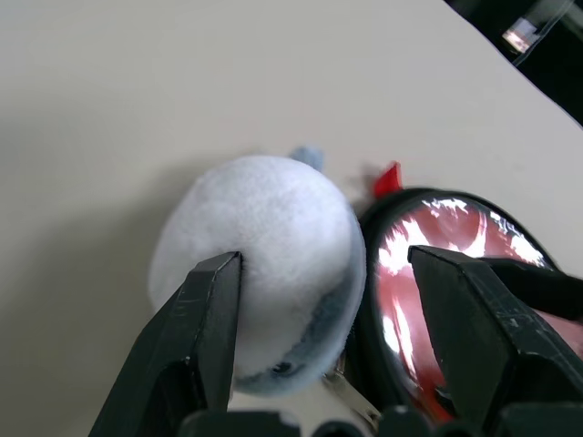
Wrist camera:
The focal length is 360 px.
<question>Can you tell me whether point [414, 241] or point [483, 297] is closer to the camera?</question>
<answer>point [483, 297]</answer>
<question>I want to know how far point [483, 297] is from the pale plush ball near [260, 264]. Report lengths in centimeters. A rough figure will do. Just the number.</question>
<answer>5</answer>
<question>which is nearer, point [445, 367] or point [467, 27]</question>
<answer>point [445, 367]</answer>
<question>Roughly how far is point [476, 208] from point [332, 407] in the actual scene in centimeters? A rough figure will do. Just the number.</question>
<answer>16</answer>
<question>How far back is point [476, 208] relative to the pale plush ball near [260, 264], as seen by the camera in centimeters? A rough figure will do. Just the number.</question>
<answer>13</answer>
<question>What's the camera's distance to point [332, 407] in centimeters? A rough figure will do. Just the number.</question>
<answer>16</answer>
<question>Distance of point [445, 367] relative to point [430, 408] in centimeters? A rough figure will do. Just the number.</question>
<answer>9</answer>
<question>Distance from point [467, 27] to point [414, 241] in centimeters? A rough figure will do. Just the number.</question>
<answer>42</answer>
